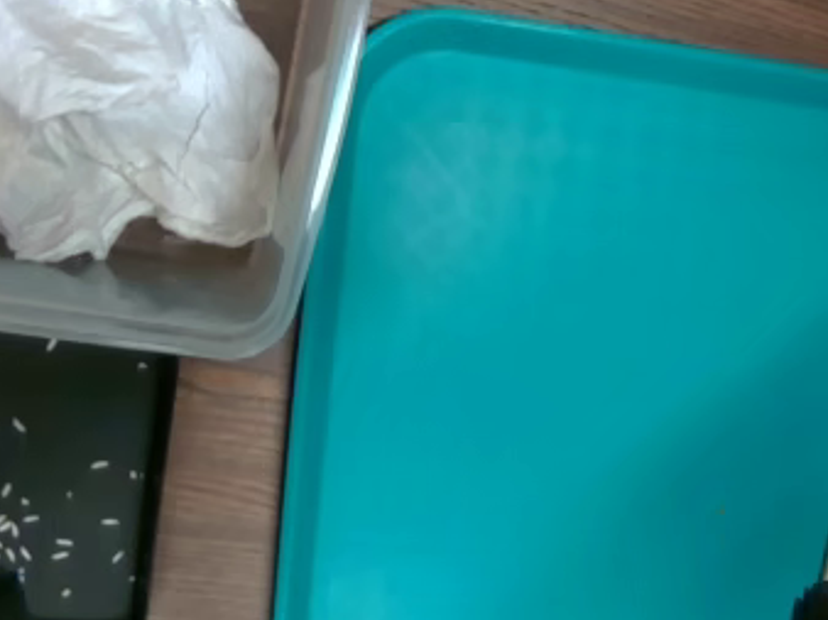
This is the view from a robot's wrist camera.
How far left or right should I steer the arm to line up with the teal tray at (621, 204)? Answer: Should be 0.091 meters to the right.
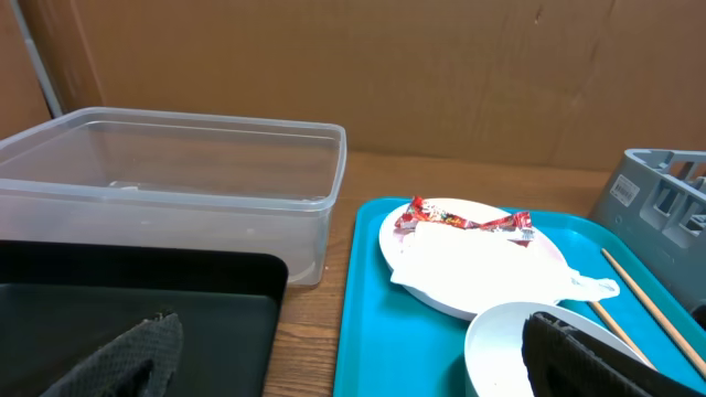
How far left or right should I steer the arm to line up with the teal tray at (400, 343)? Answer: Should be 0.038 meters to the right.
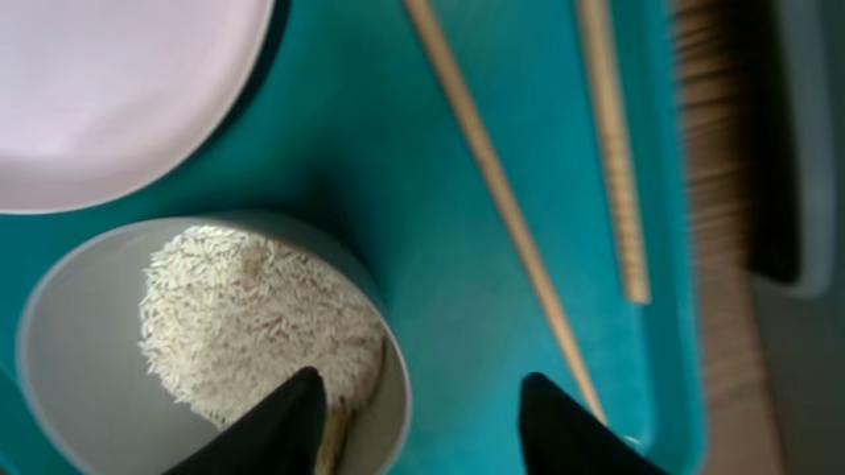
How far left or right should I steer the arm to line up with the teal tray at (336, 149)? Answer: Should be 0.031 meters to the left.
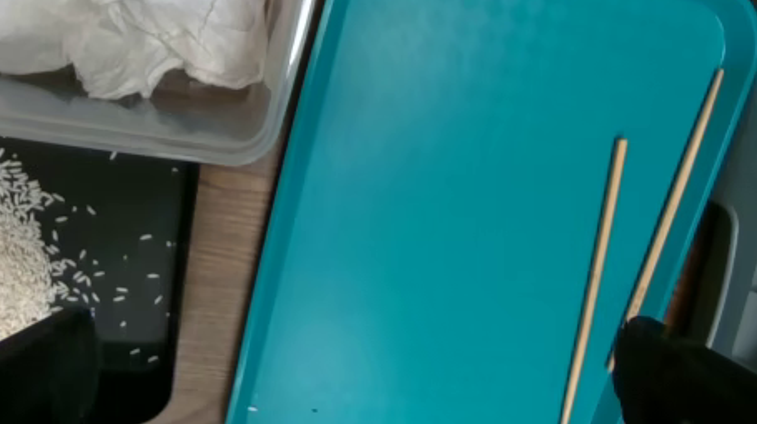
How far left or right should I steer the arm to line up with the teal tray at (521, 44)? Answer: Should be 0.105 meters to the right.
